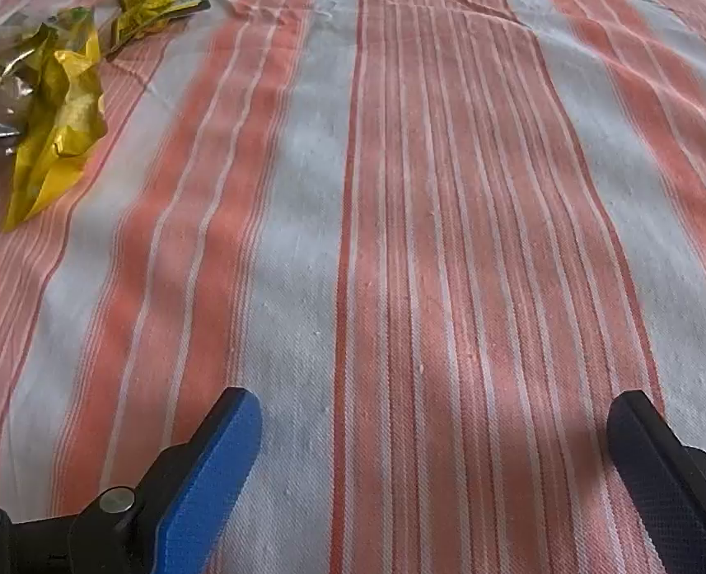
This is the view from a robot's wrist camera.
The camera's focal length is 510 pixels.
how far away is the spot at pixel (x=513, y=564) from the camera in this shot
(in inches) 3.8 in.
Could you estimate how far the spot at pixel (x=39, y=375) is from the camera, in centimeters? 14.2 cm.
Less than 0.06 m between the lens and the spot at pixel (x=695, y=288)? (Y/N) N.
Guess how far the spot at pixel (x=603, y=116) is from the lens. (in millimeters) 177 mm.
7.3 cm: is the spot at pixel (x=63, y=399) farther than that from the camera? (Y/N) Y.
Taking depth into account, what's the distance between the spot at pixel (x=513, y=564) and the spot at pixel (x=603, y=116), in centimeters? 16.7 cm.
